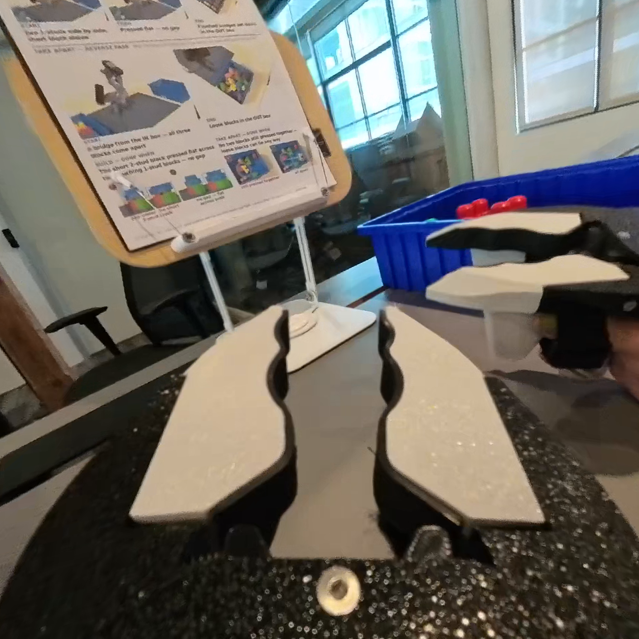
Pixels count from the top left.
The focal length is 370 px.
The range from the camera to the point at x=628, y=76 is 3.08 m.
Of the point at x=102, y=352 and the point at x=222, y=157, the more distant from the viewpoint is the point at x=102, y=352.
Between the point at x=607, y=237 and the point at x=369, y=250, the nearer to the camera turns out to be the point at x=607, y=237.
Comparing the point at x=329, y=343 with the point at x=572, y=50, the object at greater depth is the point at x=572, y=50.
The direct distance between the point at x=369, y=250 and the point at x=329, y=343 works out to 3.52 m.
